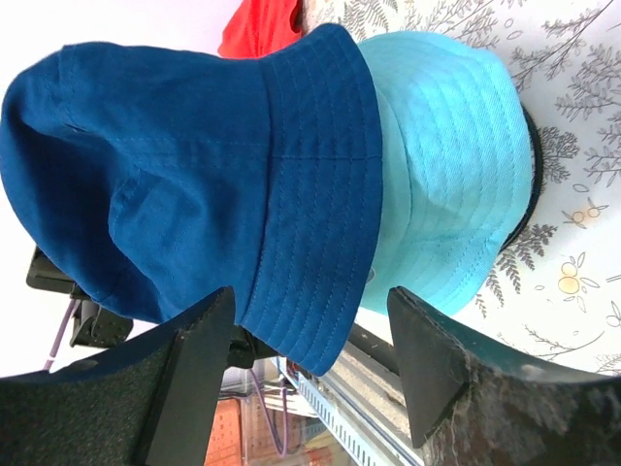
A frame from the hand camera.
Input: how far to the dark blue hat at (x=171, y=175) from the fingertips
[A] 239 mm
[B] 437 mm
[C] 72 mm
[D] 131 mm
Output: C
